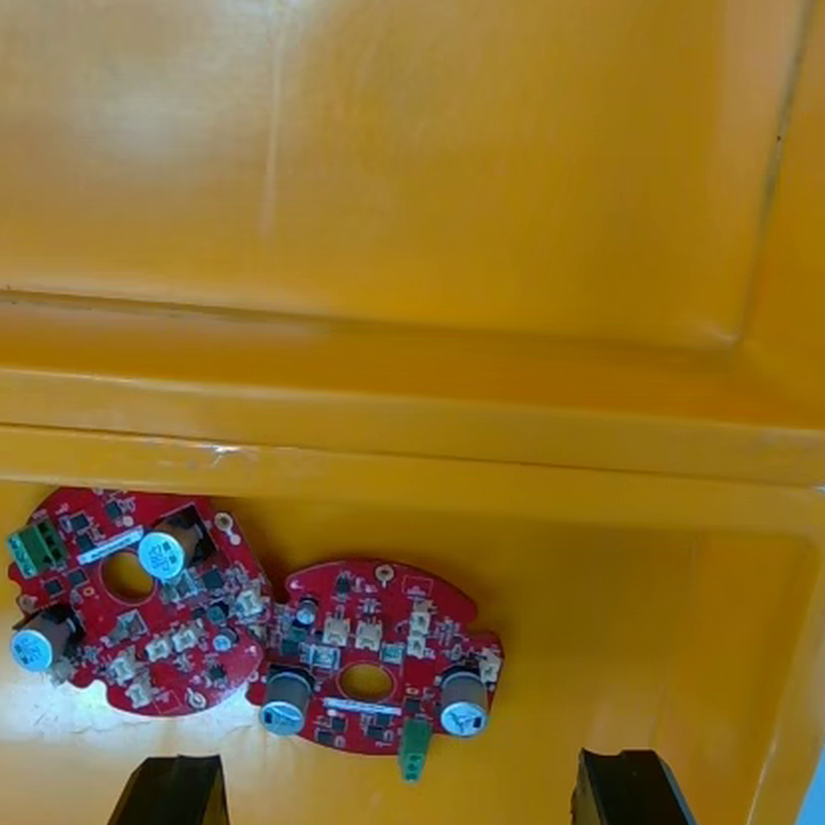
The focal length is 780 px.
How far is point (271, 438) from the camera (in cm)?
19.2
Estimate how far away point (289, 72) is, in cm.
22.7
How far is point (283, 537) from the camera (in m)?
0.269
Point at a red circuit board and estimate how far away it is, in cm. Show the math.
Location: (207, 635)
Edge pixels: (21, 595), (268, 614)
Apparent size = √((268 - 21)² + (614 - 595)²) = 248 px
Real size ≈ 8.9 cm
Depth = focal length × real size / apparent size = 780 × 8.9 / 248 = 28.0 cm
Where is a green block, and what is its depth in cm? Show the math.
Location: (414, 744)
Edge pixels: (410, 780), (417, 721)
Apparent size = √((417 - 410)² + (780 - 721)²) = 59 px
Real size ≈ 2.2 cm
Depth = focal length × real size / apparent size = 780 × 2.2 / 59 = 29.1 cm
